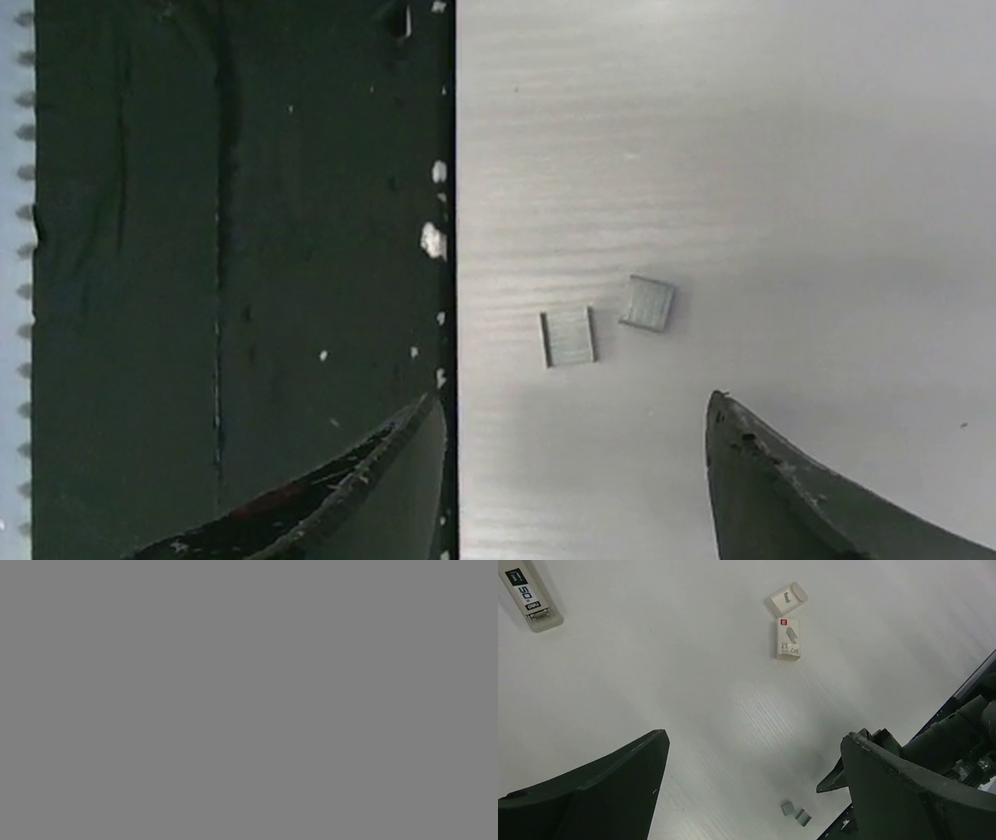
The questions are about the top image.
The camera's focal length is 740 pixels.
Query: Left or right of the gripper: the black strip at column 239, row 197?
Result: Left.
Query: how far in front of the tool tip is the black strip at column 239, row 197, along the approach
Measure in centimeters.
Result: 7.1 centimeters.
